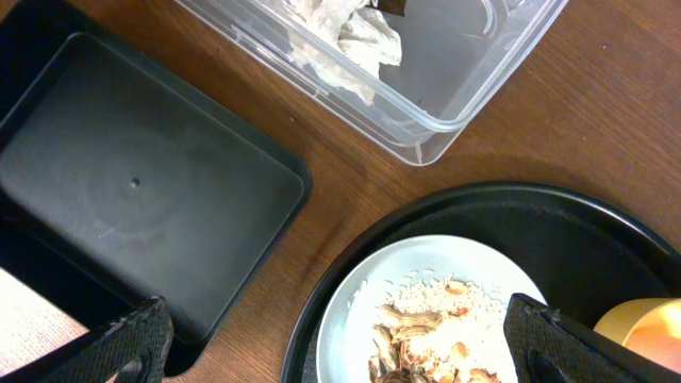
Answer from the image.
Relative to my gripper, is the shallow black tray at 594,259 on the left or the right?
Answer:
From what I can see, right.
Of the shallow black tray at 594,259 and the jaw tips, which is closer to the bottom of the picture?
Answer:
The jaw tips are closer to the bottom edge than the shallow black tray at 594,259.
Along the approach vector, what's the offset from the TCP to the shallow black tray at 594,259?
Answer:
16.6 centimetres or so.
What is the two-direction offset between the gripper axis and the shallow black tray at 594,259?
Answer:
Shift 21.5 centimetres right and 10.6 centimetres down.
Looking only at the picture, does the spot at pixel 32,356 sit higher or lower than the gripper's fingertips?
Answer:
The spot at pixel 32,356 is lower in the picture.
